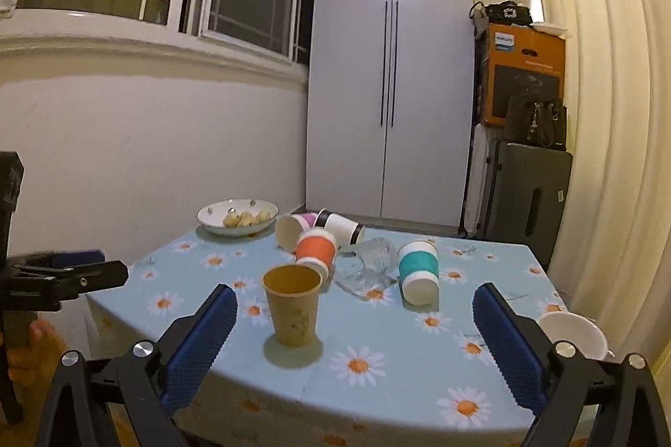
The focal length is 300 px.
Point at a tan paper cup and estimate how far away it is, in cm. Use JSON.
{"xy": [293, 321], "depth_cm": 32.0}
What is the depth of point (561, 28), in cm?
103.0
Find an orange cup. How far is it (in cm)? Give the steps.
Position in the image: (317, 246)
Edges: (296, 247), (334, 257)
Size in the image = √((334 − 296)² + (257 − 247)²) = 39 px
Real size ≈ 6.5 cm
Distance = focal length × real size ÷ size in the image = 300 × 6.5 ÷ 39 = 50.0 cm
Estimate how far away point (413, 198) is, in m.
1.826
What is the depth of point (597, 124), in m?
0.902
